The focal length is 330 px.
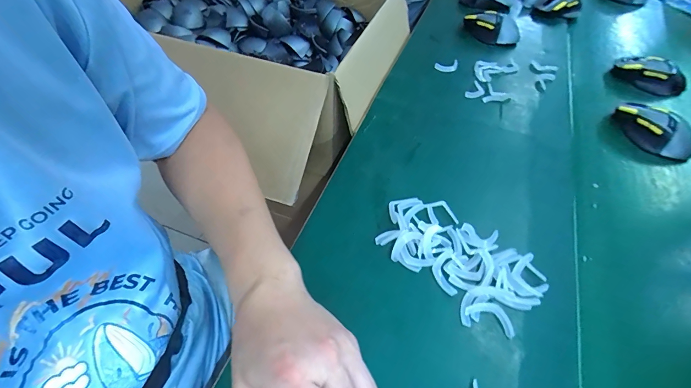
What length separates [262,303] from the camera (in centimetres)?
24.6

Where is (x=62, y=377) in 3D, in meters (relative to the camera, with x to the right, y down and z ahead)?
(-0.195, 0.126, 0.229)

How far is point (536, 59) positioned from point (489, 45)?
3.45 inches

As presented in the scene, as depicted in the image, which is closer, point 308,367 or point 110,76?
point 308,367

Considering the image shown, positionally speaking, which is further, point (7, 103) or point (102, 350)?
point (102, 350)

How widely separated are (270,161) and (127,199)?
0.22 meters

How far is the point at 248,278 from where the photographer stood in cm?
26.2

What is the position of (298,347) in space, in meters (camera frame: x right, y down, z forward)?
(-0.030, 0.097, 0.210)

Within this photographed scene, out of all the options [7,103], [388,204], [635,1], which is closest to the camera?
[7,103]

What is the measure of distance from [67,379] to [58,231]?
0.11m

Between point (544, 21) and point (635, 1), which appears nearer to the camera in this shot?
point (544, 21)

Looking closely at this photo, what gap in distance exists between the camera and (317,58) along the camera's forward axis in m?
0.64

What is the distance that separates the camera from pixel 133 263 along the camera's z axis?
0.880ft

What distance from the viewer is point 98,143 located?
231 mm

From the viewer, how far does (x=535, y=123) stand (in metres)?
0.50

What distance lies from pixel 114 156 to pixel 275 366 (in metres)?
0.19

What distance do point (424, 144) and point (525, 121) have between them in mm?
173

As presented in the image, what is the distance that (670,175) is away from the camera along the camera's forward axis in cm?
46.7

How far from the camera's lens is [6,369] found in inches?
7.67

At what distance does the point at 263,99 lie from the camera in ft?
1.46

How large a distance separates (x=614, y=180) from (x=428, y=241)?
28.1 cm

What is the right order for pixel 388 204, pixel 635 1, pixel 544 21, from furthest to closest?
pixel 635 1
pixel 544 21
pixel 388 204

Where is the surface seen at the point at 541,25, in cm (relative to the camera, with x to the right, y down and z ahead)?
(42.0, -36.2, 71.1)
